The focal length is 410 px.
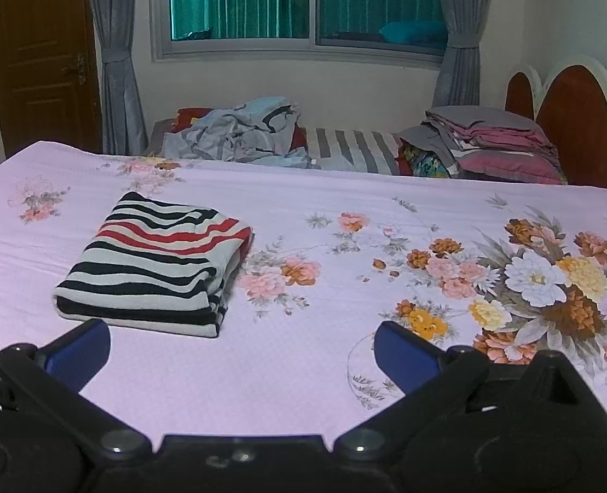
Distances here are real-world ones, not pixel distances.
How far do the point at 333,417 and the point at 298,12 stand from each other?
84.11 inches

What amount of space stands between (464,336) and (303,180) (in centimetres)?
49.4

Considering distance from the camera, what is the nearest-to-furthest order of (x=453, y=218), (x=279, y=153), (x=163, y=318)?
1. (x=163, y=318)
2. (x=453, y=218)
3. (x=279, y=153)

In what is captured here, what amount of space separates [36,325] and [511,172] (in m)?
1.385

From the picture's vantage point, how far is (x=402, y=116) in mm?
2163

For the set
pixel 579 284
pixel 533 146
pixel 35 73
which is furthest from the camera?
pixel 35 73

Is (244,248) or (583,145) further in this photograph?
(583,145)

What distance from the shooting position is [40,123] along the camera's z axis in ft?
6.966

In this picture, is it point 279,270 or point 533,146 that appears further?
point 533,146

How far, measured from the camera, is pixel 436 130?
5.249ft

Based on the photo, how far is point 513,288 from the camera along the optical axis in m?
0.581

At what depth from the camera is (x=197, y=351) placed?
17.37 inches

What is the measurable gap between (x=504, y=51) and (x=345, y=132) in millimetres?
1090

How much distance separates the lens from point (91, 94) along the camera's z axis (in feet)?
6.685

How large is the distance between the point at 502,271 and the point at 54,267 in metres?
0.713

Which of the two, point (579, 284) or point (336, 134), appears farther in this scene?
point (336, 134)

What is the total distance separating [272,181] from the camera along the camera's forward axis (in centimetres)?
84.4

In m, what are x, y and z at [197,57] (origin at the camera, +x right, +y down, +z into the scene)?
(-0.561, -1.038, 2.014)

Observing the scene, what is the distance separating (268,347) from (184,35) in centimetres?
212.4

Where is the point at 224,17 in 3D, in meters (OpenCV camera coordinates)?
(-0.406, -1.265, 1.971)

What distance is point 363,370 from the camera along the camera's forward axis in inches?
17.14

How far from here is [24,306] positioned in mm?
456

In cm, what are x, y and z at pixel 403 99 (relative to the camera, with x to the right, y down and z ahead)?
(57.3, -80.3, 211.6)
